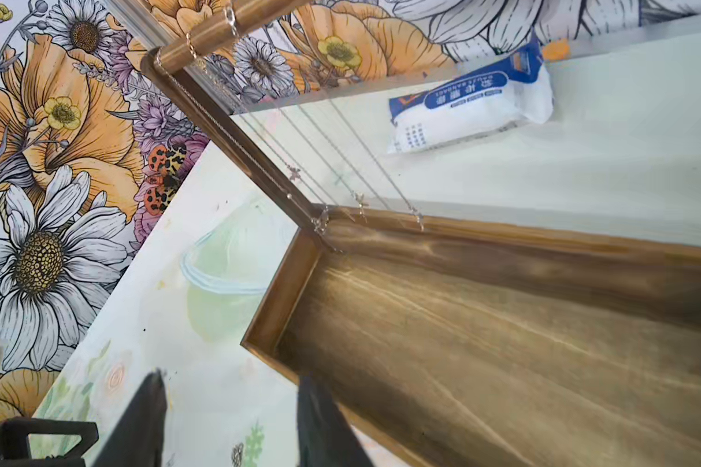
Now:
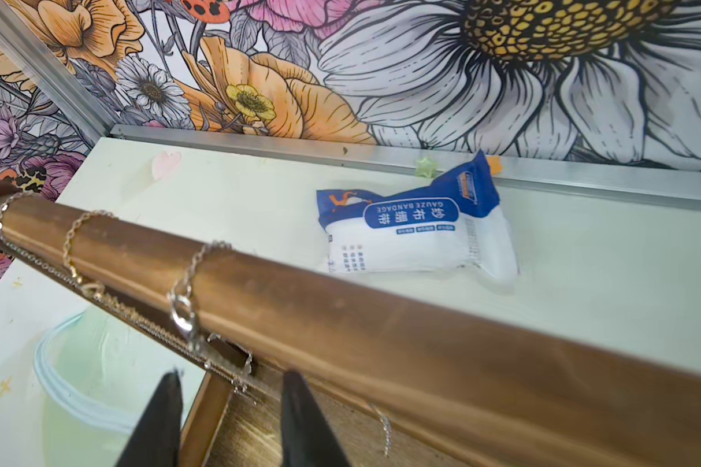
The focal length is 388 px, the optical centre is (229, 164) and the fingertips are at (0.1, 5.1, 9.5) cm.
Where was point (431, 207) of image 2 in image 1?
[481, 81]
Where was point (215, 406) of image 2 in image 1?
[306, 258]
